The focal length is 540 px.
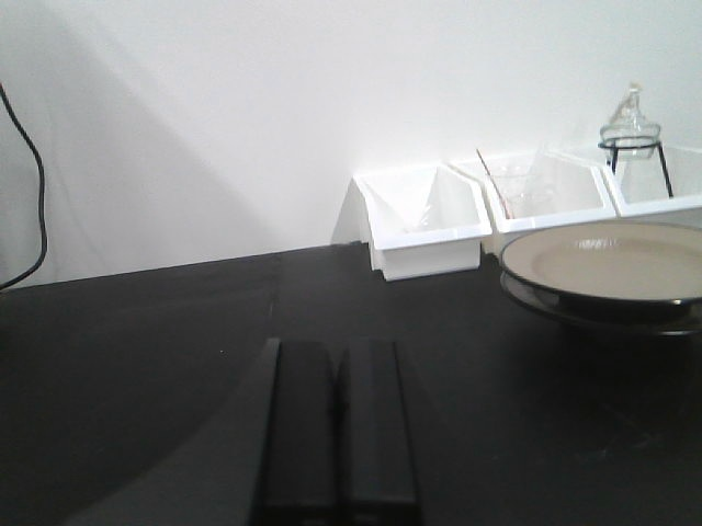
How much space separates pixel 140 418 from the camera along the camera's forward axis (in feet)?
1.609

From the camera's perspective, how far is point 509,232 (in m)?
0.701

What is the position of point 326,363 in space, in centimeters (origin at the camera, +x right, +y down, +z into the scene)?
(-0.2, 2.4, 10.7)

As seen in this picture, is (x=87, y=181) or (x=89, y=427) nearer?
(x=89, y=427)

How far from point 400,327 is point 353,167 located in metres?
0.372

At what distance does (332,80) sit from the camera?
85.3 centimetres

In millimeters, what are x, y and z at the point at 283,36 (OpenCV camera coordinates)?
(-83, -311, 831)

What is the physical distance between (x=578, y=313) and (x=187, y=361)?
38.9 centimetres

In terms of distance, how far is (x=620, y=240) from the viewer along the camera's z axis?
1.955 feet

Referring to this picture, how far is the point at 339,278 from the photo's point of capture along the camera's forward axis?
0.761 m

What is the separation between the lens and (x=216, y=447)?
0.079 m

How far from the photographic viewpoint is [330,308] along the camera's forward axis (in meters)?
0.668

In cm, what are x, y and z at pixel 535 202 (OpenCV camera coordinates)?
(31.5, -6.1, 87.0)

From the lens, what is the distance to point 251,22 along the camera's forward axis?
0.823m

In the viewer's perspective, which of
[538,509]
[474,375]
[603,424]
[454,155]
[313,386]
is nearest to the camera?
[313,386]

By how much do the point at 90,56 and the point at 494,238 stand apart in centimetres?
64.7

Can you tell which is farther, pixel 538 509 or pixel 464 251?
pixel 464 251

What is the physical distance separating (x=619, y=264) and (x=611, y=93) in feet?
1.405

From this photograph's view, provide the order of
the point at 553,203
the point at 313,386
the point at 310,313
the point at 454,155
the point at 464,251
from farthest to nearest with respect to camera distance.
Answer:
the point at 454,155
the point at 553,203
the point at 464,251
the point at 310,313
the point at 313,386

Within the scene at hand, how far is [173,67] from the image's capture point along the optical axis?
83.4 cm

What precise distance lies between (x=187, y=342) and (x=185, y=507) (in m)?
0.591

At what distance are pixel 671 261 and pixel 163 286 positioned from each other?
2.168 feet

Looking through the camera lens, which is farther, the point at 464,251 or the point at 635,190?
the point at 635,190
